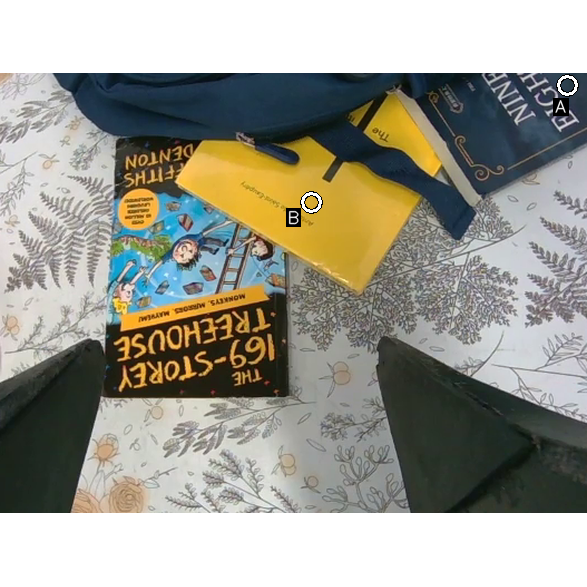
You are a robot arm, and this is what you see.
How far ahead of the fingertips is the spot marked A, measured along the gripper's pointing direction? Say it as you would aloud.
twenty centimetres
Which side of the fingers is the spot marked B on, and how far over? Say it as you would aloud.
right: five centimetres
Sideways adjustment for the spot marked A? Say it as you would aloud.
right: twenty centimetres
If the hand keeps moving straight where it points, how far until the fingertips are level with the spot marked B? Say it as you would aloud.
seventeen centimetres
